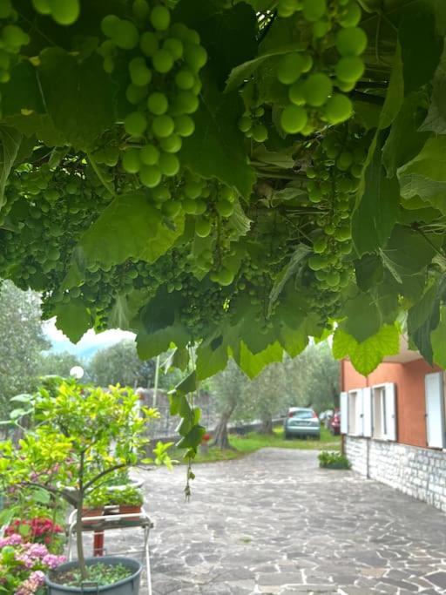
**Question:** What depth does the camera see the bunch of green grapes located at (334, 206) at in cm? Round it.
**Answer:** 113 centimetres

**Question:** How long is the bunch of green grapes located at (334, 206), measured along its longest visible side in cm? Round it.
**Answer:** 20 centimetres

